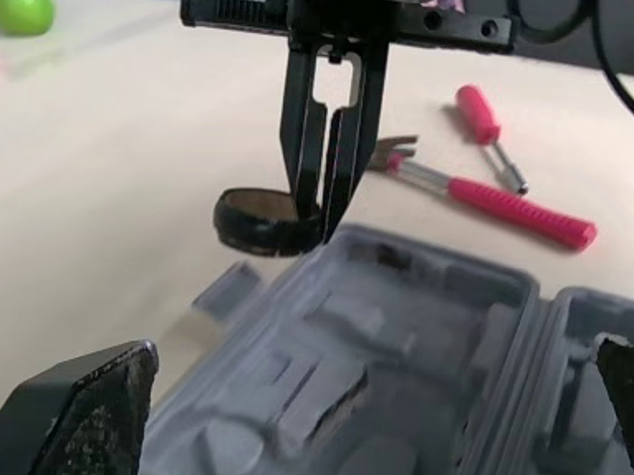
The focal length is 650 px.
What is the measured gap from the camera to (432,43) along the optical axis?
0.756 ft

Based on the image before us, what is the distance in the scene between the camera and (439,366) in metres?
0.286

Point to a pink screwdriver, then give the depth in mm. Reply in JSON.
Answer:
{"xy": [489, 121], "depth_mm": 519}

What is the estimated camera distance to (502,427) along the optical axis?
0.239 meters

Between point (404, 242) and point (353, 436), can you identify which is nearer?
point (353, 436)

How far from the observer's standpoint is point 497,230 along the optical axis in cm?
40.9

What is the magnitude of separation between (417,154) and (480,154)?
4.9 cm

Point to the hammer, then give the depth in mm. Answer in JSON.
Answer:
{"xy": [482, 201], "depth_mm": 425}

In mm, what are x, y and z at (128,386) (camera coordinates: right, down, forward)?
(-26, 21, 89)

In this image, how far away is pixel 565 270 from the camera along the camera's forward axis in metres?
0.371

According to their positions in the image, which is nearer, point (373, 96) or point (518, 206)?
point (373, 96)

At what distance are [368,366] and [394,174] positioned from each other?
21.2cm

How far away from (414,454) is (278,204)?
4.24 inches

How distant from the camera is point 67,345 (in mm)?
290

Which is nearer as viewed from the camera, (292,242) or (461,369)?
(292,242)

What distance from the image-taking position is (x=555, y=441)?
0.245 m

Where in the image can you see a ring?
[267,220]

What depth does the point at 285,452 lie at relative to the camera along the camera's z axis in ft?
0.767

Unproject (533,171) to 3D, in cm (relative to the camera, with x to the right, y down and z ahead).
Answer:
(15.9, -4.7, 48.2)

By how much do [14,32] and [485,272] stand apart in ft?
1.931
